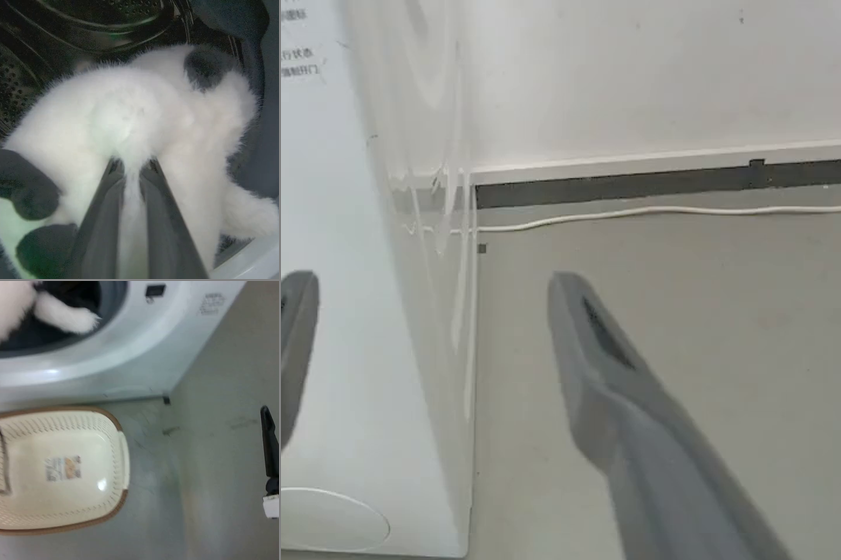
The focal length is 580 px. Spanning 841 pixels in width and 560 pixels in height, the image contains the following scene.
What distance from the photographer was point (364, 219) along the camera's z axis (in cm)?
25.9

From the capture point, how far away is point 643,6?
70.8 cm

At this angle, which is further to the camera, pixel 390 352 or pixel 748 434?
pixel 748 434

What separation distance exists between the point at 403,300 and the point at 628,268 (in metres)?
0.511

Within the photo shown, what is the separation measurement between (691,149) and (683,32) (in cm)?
14.9

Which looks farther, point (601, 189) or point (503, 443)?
point (601, 189)

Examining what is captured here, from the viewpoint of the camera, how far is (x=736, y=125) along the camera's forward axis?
806mm

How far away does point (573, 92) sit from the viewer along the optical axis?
0.757 metres

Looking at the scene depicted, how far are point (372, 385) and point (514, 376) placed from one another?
335 millimetres

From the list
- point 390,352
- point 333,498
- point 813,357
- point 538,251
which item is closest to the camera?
point 390,352

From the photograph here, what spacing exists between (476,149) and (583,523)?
1.618ft

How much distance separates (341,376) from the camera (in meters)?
0.323

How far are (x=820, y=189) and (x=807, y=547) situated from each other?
1.580ft

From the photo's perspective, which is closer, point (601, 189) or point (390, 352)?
point (390, 352)

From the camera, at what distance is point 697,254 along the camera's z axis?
0.795 meters

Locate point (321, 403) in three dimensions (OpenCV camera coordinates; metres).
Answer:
(-0.148, 0.077, 0.336)

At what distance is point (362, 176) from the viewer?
24.5cm

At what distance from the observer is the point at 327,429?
35.4 centimetres

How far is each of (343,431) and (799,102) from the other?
68.9 centimetres

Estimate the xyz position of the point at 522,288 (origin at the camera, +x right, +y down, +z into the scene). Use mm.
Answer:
(-51, 10, 752)

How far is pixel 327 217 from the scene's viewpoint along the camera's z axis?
0.837 ft

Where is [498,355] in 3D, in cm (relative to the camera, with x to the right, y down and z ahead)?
(-7.3, 8.7, 67.5)

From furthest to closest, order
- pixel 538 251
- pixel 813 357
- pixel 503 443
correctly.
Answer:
pixel 538 251 > pixel 813 357 > pixel 503 443
